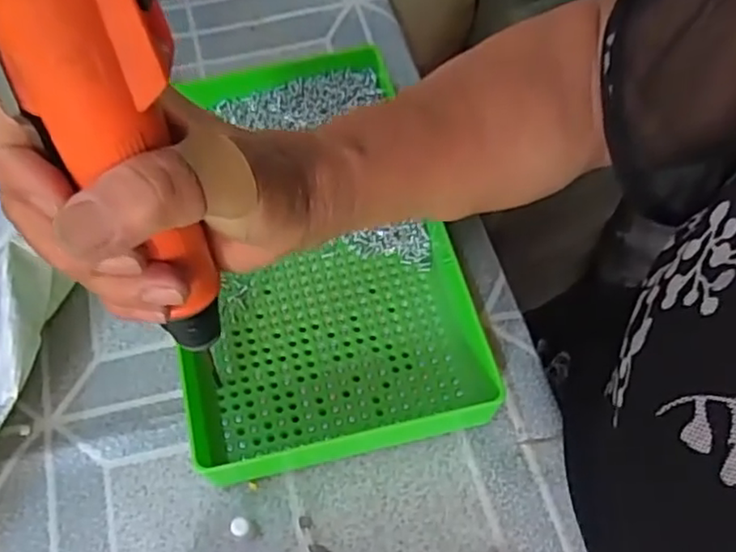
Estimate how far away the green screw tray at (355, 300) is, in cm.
35.3
